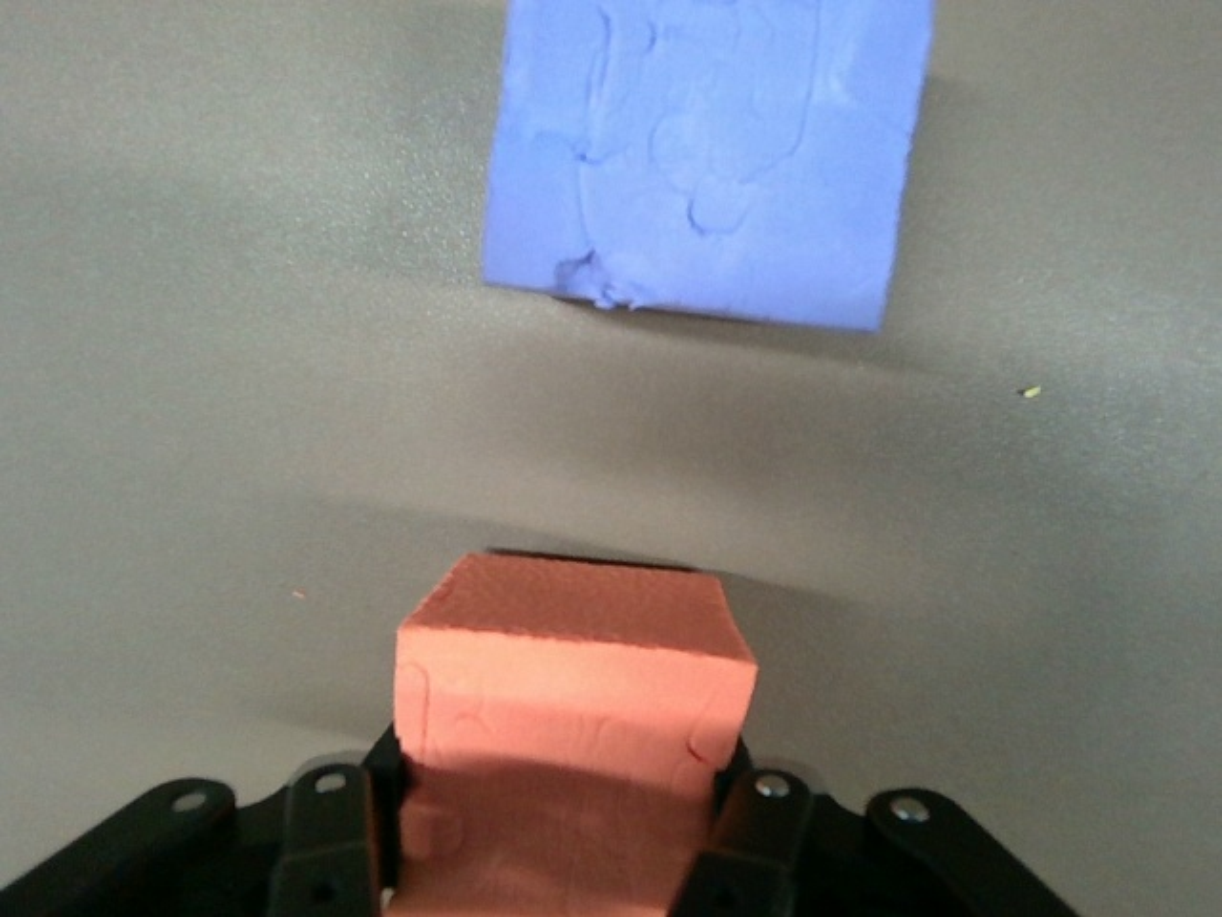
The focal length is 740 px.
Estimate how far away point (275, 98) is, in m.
0.165
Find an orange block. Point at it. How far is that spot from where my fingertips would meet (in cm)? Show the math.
Where the fingertips would meet: pixel (570, 746), depth ≈ 16.4 cm
Orange block: pixel (575, 696), depth ≈ 12.1 cm
Forward = object depth - fingertip depth = 12.1 - 16.4 = -4.3 cm
Right of the fingertips ≈ 0.4 cm
Down from the fingertips ≈ -2.5 cm
Distance = √(forward² + right² + down²) = √((-4.3)² + 0.4² + (-2.5)²) = 5.0 cm
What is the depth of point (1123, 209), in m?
0.157
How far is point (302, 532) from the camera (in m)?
0.186
